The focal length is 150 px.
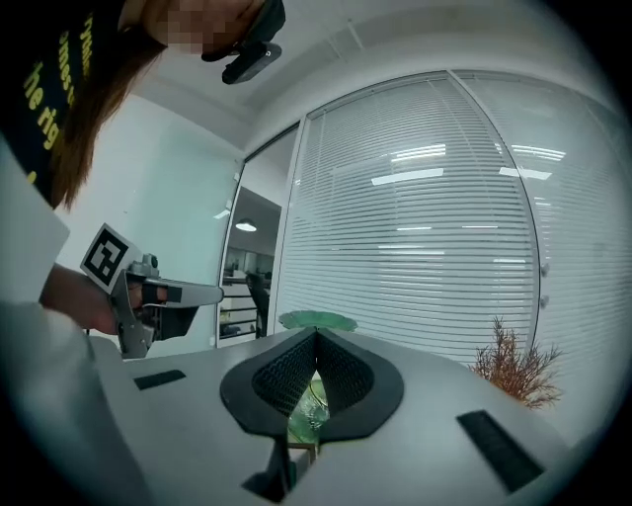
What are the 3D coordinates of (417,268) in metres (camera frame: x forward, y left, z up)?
(0.442, -0.336, -0.053)

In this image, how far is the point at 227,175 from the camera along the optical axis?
1.31 m

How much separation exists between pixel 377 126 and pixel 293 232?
744mm

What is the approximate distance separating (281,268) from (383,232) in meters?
0.53

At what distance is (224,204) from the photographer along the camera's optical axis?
1.31 metres

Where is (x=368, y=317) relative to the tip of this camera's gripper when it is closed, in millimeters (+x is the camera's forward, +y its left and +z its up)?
(399, -199, -187)

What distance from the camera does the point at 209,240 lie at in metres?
1.21

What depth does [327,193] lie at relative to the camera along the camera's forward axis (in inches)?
28.55

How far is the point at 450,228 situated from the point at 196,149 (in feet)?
6.43

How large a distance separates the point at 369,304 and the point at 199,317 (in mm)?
1433

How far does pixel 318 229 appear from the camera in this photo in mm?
714

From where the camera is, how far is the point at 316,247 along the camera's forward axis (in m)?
0.70

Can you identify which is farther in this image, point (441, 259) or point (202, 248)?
point (202, 248)

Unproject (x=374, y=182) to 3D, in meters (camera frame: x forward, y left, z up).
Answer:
(0.588, -0.252, 0.304)

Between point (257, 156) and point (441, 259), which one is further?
point (257, 156)

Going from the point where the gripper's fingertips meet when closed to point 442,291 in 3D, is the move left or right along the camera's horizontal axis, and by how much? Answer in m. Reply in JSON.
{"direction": "right", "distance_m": 0.405}

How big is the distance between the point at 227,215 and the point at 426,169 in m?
1.59

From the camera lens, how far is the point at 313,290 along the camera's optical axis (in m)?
0.66

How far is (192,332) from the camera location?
3.284 feet

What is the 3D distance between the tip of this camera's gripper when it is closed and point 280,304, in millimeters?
690

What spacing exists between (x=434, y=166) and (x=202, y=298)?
782mm

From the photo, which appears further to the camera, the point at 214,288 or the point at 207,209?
the point at 207,209

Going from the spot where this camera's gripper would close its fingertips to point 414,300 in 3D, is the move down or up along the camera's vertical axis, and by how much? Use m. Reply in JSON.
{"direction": "down", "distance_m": 0.107}

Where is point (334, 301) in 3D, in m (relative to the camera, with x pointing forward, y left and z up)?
(0.596, -0.073, -0.204)

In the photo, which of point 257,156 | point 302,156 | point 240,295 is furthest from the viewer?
point 240,295

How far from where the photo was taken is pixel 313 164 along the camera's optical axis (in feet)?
2.71

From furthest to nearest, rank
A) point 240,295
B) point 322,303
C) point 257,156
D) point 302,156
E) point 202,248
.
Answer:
point 240,295, point 257,156, point 202,248, point 302,156, point 322,303
